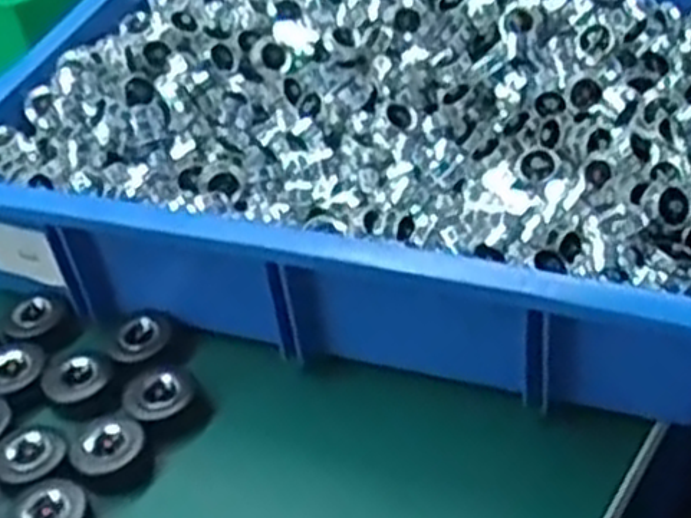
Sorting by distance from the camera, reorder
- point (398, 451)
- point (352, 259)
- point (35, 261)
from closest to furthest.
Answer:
1. point (352, 259)
2. point (398, 451)
3. point (35, 261)

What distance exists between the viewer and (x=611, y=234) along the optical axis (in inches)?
19.44

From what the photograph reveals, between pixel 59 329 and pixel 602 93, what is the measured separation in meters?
0.329

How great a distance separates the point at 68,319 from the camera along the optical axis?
1.972 ft

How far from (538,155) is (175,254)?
0.642ft

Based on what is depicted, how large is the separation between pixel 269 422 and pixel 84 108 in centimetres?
21.7

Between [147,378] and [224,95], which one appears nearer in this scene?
[147,378]

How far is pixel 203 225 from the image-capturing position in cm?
51.3

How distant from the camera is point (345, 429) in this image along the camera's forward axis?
539 mm

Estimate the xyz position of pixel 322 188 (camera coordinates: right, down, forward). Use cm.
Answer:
(-1.3, -3.9, 58.7)

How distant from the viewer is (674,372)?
0.471 metres

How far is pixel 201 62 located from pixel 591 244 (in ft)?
0.896

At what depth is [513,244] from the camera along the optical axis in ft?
1.637

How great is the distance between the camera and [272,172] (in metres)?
0.606

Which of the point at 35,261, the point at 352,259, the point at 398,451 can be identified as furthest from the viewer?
the point at 35,261

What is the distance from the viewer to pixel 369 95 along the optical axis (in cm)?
63.9

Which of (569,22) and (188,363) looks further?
(569,22)

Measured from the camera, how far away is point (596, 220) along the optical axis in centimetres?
50.7

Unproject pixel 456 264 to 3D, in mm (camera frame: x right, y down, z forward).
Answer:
(49, 3, 473)

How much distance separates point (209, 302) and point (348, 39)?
19.9 cm

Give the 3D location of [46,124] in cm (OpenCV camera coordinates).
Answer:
(-17.2, -7.8, 62.1)

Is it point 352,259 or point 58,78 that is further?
point 58,78

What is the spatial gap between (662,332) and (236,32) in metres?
0.343
